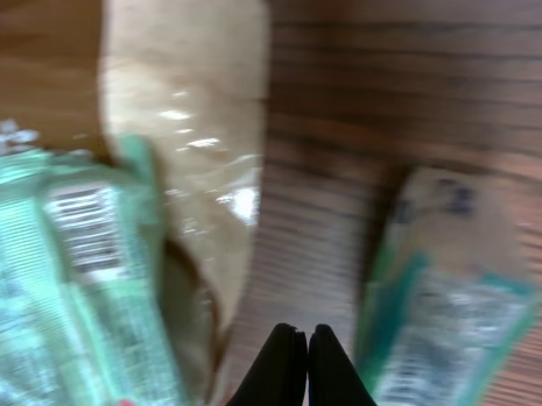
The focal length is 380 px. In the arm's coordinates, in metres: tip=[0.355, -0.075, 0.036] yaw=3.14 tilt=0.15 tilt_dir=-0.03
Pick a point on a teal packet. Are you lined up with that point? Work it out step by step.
Teal packet: pixel (449, 314)
Going straight down, the gripper lands at: (313, 253)
Gap right in the picture ≈ 0.031 m
Gap up in the picture ≈ 0.023 m, ignoring height (the point only appears below the landing spot because of the viewpoint)
Picture right, in the arm's axes = (cos(yaw), sin(yaw)) = (cos(3.14), sin(3.14)) = (-1.000, 0.002)
Picture up, in the arm's axes = (-sin(yaw), cos(yaw)) = (-0.002, -1.000)
Move = gap right · picture right + gap up · picture up = 0.031 · (-1.000, 0.002) + 0.023 · (-0.002, -1.000) = (-0.031, -0.023) m
New position = tip + move = (0.355, -0.075) + (-0.031, -0.023) = (0.324, -0.098) m
Length of the move = √((-0.031)² + (-0.023)²) = 0.039 m
Lined up (within 0.02 m)? 0.039 ≥ 0.02, so no
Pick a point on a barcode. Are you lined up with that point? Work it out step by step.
Barcode: pixel (83, 208)
Going straight down, the gripper lands at: (313, 253)
Gap right in the picture ≈ -0.061 m
Gap up in the picture ≈ 0.027 m
Picture right, in the arm's axes = (cos(yaw), sin(yaw)) = (cos(3.14), sin(3.14)) = (-1.000, 0.002)
Picture up, in the arm's axes = (-sin(yaw), cos(yaw)) = (-0.002, -1.000)
Move = gap right · picture right + gap up · picture up = -0.061 · (-1.000, 0.002) + 0.027 · (-0.002, -1.000) = (0.061, -0.027) m
New position = tip + move = (0.355, -0.075) + (0.061, -0.027) = (0.416, -0.102) m
Length of the move = √(0.061² + (-0.027)²) = 0.067 m
Lined up (within 0.02 m)? 0.067 ≥ 0.02, so no
